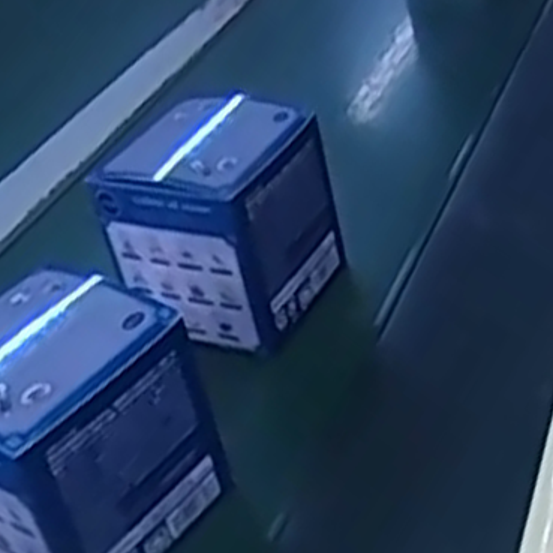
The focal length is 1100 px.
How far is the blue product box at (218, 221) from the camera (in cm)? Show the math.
Endpoints: (238, 92), (240, 351)
Physical size ~ 12.6 cm
Size in the image = sqrt((240 - 238)**2 + (351 - 92)**2) = 259 px
Distance from the camera = focal length * physical size / size in the image = 1100 * 12.6 / 259 = 53.5 cm
